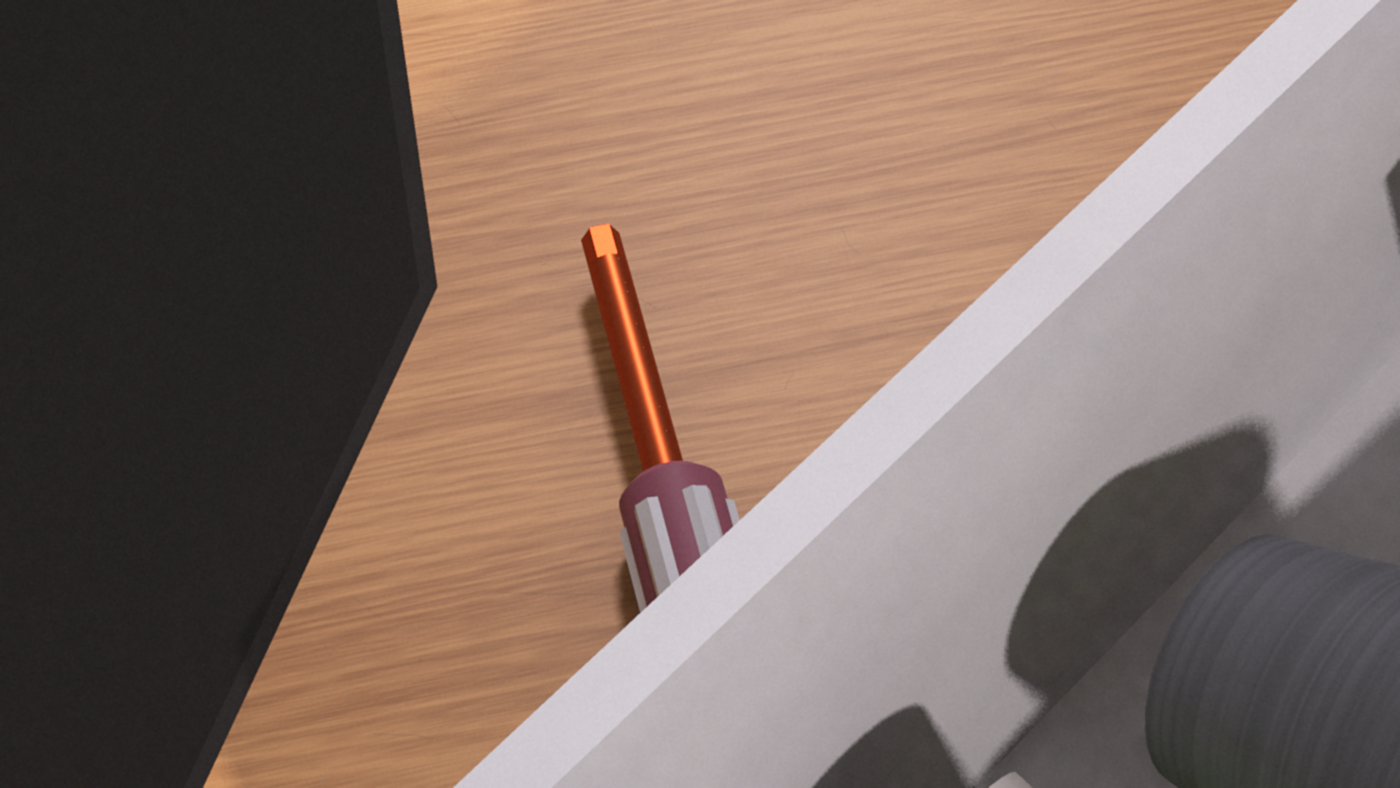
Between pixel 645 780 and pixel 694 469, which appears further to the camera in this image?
pixel 694 469

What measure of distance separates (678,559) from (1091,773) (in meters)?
0.10

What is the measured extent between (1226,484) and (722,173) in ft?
0.53

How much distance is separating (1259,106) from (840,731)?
0.457ft

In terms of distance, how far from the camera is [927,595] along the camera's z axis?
569 mm

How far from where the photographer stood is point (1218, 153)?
1.817 feet

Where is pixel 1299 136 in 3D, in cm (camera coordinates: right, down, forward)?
(11.4, -4.9, 58.4)

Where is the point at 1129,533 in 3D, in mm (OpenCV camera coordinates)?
(91, 29, 647)

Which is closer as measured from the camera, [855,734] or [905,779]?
[855,734]

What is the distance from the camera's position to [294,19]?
20.35 inches

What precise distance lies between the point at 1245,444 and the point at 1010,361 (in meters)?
0.16

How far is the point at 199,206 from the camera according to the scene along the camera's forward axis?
496mm

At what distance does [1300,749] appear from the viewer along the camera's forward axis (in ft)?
1.76

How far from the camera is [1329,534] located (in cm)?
70.4

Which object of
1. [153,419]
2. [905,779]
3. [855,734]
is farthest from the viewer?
[905,779]

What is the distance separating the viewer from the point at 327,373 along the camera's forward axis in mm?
581

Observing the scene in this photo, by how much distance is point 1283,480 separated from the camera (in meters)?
0.71

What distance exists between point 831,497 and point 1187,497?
0.17m

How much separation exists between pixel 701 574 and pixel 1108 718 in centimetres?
20.0

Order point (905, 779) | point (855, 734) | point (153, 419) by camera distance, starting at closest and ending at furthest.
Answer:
point (153, 419) → point (855, 734) → point (905, 779)

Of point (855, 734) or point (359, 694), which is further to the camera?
point (359, 694)

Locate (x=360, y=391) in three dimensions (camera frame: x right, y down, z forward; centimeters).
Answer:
(-6.7, 0.0, 60.4)

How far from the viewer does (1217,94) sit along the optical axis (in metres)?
0.56
